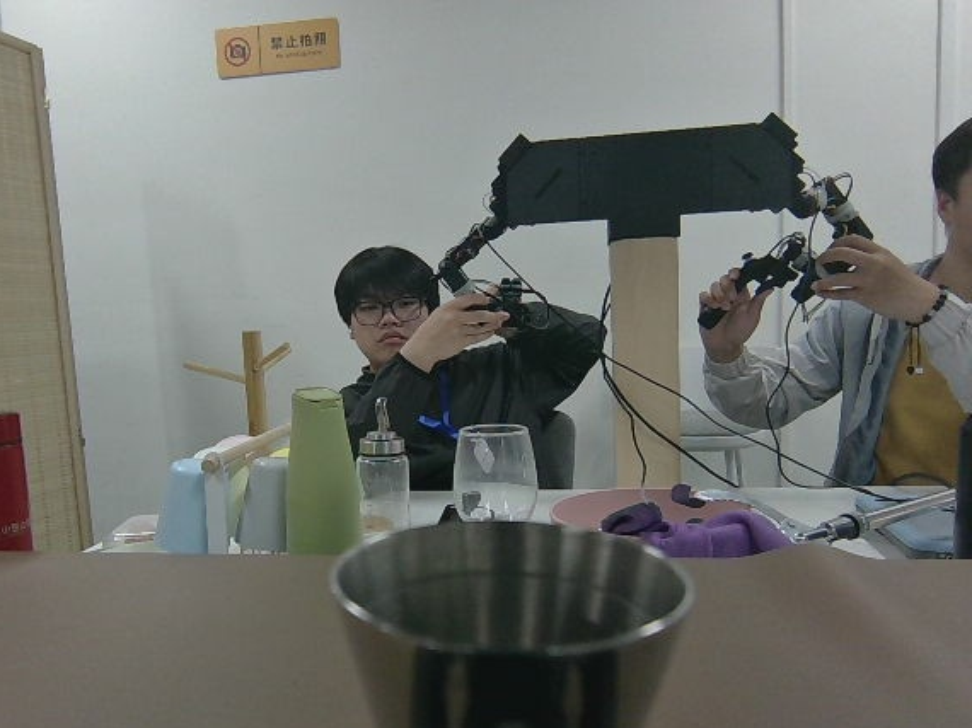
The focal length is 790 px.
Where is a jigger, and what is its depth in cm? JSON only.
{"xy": [500, 716], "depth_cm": 18.8}
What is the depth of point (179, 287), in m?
2.584
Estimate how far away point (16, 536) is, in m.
0.765
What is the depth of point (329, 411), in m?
0.713
